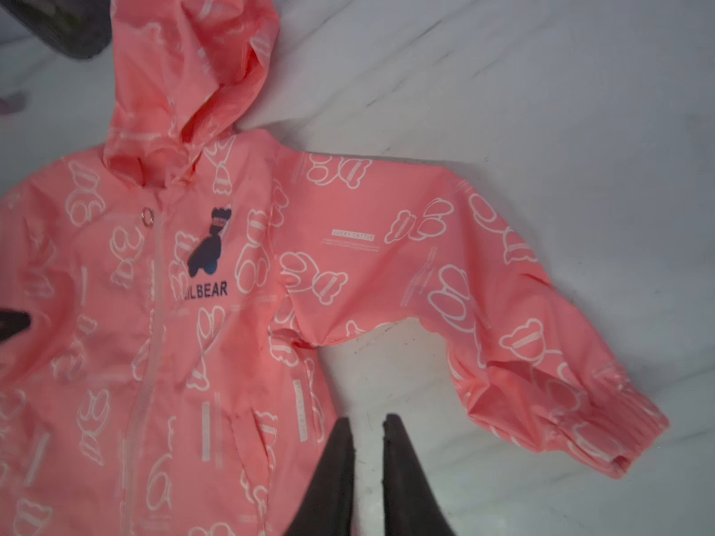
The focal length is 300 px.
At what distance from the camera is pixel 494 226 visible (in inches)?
9.32

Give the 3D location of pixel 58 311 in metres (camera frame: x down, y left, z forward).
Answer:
(0.047, 0.346, 0.359)

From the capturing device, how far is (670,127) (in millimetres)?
225

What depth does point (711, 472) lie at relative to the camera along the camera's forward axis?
0.188 m

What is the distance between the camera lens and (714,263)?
0.670ft

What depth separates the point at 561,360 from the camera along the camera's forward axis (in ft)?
0.704

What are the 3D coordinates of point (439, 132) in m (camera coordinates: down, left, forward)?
(-0.119, -0.078, 0.280)

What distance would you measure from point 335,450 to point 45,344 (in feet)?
1.466

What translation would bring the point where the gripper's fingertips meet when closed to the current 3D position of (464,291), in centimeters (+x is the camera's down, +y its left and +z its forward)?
(-3.4, -7.4, 11.8)

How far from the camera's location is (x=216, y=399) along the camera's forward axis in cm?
29.4

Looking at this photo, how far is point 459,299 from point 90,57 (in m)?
0.585

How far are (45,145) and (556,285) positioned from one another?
0.675 meters

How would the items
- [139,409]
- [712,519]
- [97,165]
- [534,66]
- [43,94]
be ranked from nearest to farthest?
[712,519]
[534,66]
[139,409]
[97,165]
[43,94]

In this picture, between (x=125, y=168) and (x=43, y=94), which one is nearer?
(x=125, y=168)

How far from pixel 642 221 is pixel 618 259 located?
3.3cm

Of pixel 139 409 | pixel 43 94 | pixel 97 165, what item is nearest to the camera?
pixel 139 409

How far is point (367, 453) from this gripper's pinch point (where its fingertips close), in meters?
0.181

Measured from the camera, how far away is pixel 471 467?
22.8 centimetres

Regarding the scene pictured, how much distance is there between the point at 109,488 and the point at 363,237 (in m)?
0.336

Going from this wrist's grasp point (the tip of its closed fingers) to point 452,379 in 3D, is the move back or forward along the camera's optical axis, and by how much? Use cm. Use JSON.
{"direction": "forward", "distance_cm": 13.5}

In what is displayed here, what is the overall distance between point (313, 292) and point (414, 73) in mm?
226

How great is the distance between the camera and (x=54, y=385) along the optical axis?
1.131ft

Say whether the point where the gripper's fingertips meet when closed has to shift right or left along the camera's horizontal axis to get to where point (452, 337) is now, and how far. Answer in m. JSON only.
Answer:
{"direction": "right", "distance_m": 0.061}

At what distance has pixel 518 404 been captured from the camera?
0.208m

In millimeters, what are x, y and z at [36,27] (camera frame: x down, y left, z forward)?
(-283, 403, 387)

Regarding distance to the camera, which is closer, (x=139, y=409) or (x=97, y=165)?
(x=139, y=409)

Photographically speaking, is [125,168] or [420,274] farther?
[125,168]
